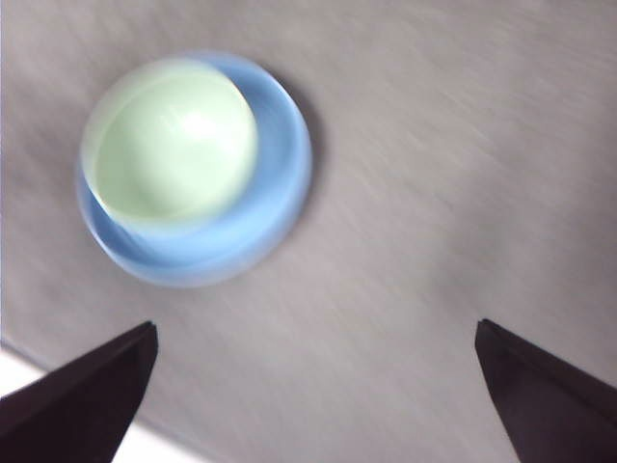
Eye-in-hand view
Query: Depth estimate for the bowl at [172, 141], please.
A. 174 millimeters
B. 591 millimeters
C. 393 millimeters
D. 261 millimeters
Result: C.
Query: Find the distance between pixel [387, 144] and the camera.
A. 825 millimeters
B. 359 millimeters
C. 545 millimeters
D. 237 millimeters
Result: B.
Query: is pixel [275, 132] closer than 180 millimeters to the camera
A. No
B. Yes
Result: A.
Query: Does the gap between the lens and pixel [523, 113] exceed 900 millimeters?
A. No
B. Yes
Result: A.
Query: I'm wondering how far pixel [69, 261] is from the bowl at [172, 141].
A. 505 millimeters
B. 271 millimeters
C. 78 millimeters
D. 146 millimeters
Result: D.
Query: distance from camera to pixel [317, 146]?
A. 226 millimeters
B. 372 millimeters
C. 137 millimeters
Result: B.
